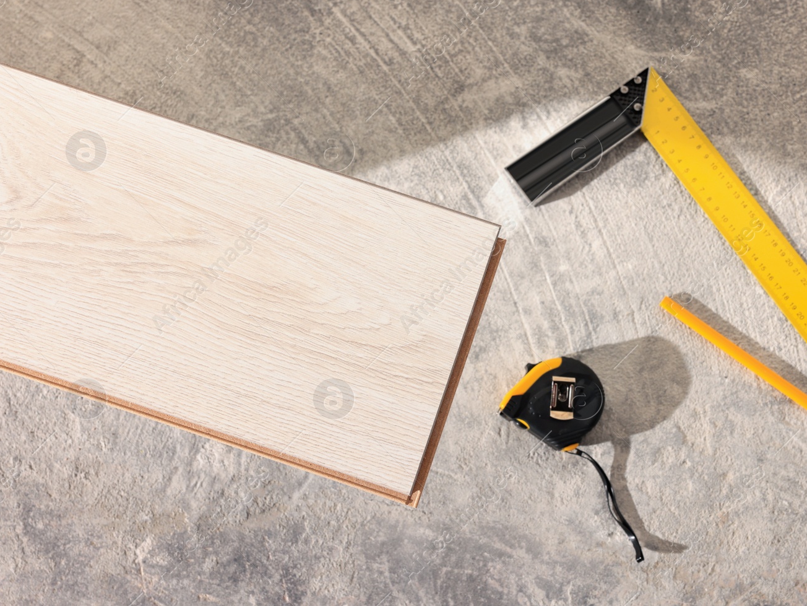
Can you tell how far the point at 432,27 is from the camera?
0.600 m
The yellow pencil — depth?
0.557 m
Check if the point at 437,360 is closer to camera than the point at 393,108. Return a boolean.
true
